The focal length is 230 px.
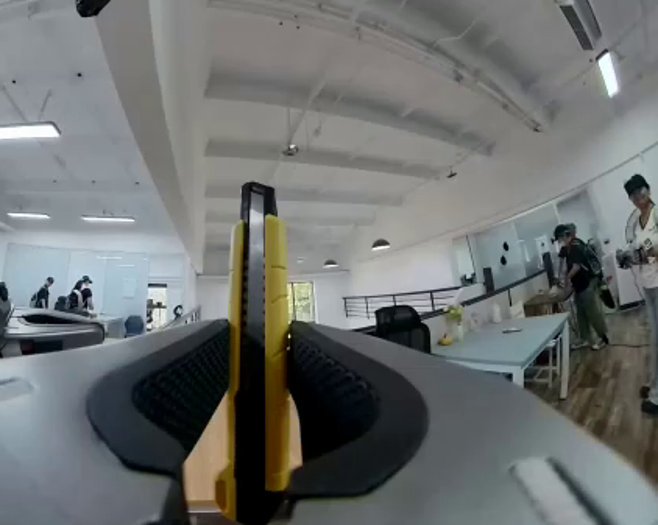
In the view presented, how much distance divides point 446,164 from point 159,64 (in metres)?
6.06

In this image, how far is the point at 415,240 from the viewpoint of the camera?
624.8 cm

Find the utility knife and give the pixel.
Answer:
[253,352]

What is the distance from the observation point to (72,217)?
350.3 centimetres

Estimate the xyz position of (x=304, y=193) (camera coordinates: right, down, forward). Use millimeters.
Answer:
(-541, -1628, 5473)

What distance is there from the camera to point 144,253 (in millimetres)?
4538

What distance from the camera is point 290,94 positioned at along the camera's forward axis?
2400 mm

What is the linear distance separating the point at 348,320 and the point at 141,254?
5.93 meters

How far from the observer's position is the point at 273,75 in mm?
2094

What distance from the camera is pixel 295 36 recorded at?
5.431 ft

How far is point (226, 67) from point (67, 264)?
5.65 m

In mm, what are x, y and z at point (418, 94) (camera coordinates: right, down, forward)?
(1370, -2216, 2781)

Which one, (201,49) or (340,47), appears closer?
(201,49)

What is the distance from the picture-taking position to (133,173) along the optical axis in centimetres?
327.8

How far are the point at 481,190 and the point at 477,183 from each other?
0.20 m

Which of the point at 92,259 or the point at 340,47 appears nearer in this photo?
the point at 340,47

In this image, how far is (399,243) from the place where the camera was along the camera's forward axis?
653.2cm
